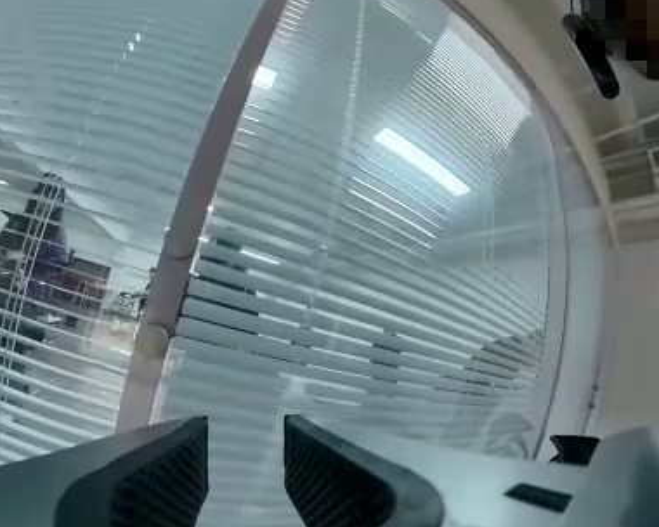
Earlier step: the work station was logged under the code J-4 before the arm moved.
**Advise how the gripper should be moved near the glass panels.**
Move slowly and keep the fingers clear of the glass so they don't knock or scratch it.

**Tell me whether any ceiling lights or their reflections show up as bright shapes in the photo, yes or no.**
Yes, they do.

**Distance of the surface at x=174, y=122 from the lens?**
0.236 meters

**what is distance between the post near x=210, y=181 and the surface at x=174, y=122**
0.091 meters

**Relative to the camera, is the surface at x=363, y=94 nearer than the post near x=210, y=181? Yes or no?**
no

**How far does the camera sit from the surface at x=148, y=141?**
0.218 meters

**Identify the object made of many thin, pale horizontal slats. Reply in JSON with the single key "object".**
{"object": "window blinds"}

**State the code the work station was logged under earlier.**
The work station was logged under the code J-4.

